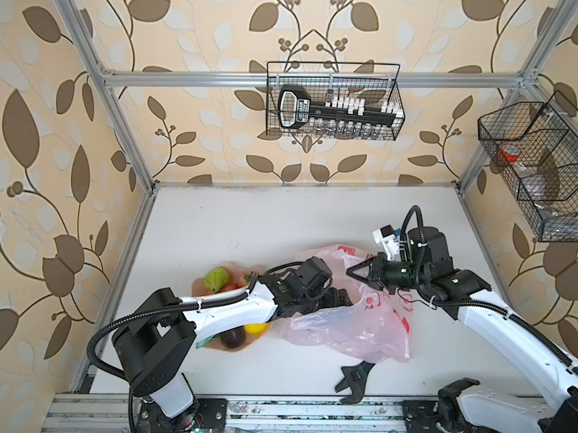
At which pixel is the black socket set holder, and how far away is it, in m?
(296, 109), 0.856 m
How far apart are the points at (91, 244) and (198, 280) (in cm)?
32.7
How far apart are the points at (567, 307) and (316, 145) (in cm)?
81.7
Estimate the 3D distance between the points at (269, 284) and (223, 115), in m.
0.631
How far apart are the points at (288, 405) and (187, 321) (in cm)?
45.8
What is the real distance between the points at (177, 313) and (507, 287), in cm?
100.6
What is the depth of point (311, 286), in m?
0.668
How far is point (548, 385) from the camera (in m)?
0.437
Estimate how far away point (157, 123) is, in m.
1.061
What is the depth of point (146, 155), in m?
1.170
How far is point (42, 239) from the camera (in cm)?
74.1
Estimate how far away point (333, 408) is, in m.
0.775
